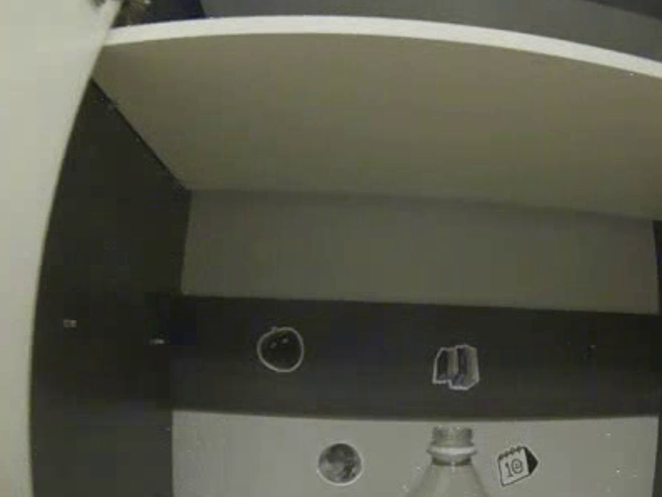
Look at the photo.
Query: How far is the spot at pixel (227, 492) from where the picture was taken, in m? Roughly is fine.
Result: 0.43 m.
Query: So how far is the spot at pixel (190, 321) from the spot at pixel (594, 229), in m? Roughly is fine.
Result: 0.42 m.
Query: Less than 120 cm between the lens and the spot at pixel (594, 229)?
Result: Yes.
